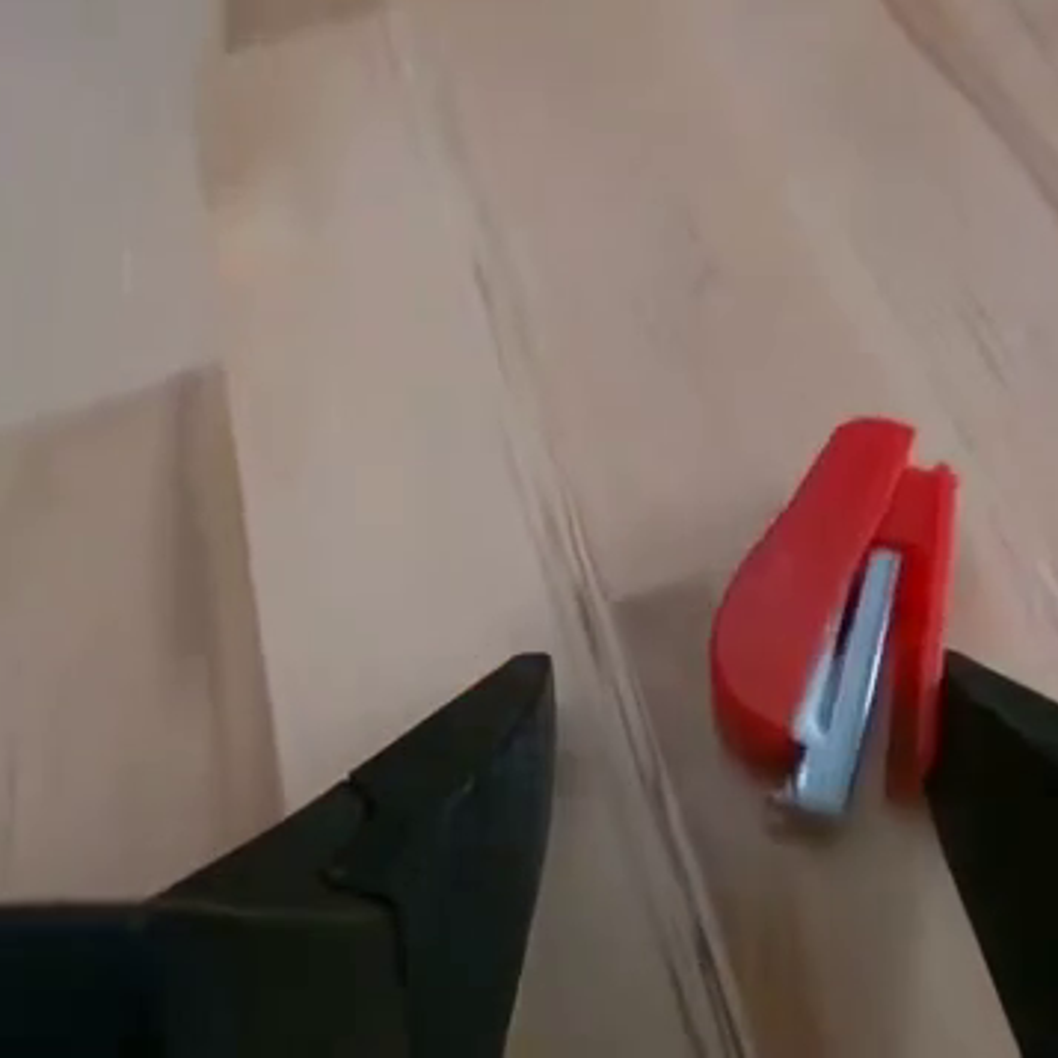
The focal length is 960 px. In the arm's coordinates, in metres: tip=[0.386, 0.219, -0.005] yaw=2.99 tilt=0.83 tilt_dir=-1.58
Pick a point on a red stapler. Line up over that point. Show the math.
Red stapler: pixel (828, 623)
Spot straight below the gripper: (755, 691)
Error right in the image ≈ 0.008 m
Error up in the image ≈ 0.005 m
Image right, in the arm's axes = (cos(yaw), sin(yaw)) = (cos(2.99), sin(2.99)) = (-0.989, 0.151)
Image up, in the arm's axes = (-sin(yaw), cos(yaw)) = (-0.151, -0.989)
Move = error right * image right + error up * image up = 0.008 * (-0.989, 0.151) + 0.005 * (-0.151, -0.989) = (-0.009, -0.004) m
New position = tip + move = (0.386, 0.219) + (-0.009, -0.004) = (0.377, 0.215) m
Length of the move = sqrt((-0.009)^2 + (-0.004)^2) = 0.010 m
Lined up before moving (within 0.02 m)? 0.010 < 0.02, so yes
